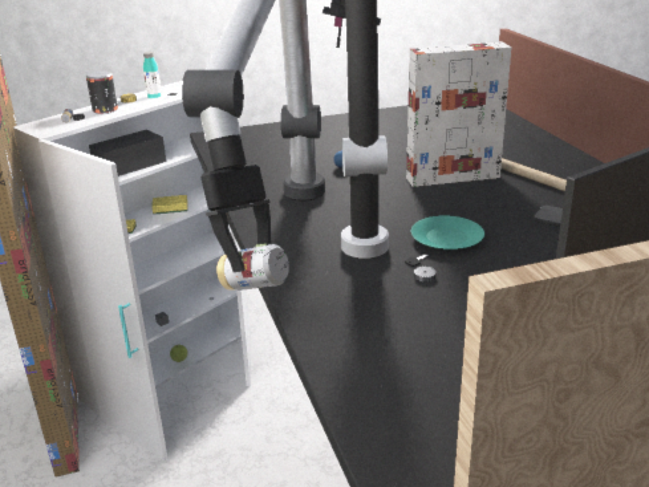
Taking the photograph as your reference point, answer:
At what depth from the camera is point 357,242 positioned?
1388 millimetres

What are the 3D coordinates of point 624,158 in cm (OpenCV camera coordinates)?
(25.4, -7.2, 61.9)

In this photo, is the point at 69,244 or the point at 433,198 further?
the point at 69,244

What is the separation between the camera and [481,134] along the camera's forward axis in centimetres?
166.4

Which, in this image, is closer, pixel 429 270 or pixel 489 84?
pixel 429 270

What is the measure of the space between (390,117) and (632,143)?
682mm

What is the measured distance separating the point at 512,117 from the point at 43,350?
1468mm

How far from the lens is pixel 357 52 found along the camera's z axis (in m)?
1.259

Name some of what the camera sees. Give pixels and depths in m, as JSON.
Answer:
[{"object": "plate", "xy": [447, 232], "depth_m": 1.477}, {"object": "jar", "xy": [256, 267], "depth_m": 1.111}, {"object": "box", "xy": [457, 112], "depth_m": 1.629}]

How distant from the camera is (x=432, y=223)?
1502mm

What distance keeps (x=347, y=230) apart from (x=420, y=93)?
37.7cm

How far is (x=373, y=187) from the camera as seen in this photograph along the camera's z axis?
135.4cm

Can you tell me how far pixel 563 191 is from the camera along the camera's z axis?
1.646 metres

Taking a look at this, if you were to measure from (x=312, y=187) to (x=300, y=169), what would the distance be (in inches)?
1.92

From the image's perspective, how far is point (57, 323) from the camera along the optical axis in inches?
91.93

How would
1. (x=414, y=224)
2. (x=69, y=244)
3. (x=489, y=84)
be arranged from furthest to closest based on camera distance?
(x=69, y=244), (x=489, y=84), (x=414, y=224)

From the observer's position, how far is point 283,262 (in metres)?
1.139

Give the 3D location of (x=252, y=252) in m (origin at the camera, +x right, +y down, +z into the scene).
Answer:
(-0.110, 0.014, 1.127)
